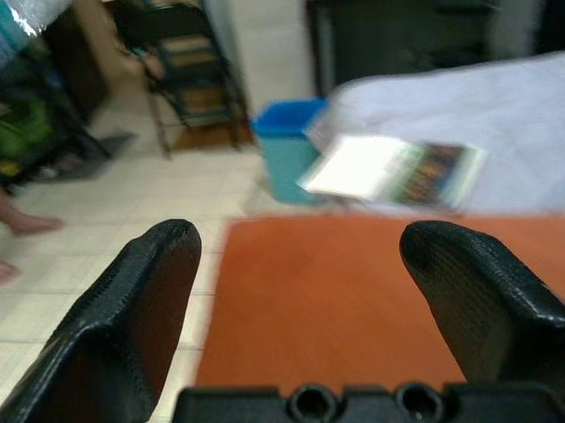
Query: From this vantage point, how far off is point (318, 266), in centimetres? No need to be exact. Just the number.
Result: 28
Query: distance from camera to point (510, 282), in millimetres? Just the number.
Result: 66
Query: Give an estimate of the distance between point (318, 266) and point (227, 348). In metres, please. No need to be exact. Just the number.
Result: 0.09
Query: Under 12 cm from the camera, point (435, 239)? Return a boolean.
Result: true
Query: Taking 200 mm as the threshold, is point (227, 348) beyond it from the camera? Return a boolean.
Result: true
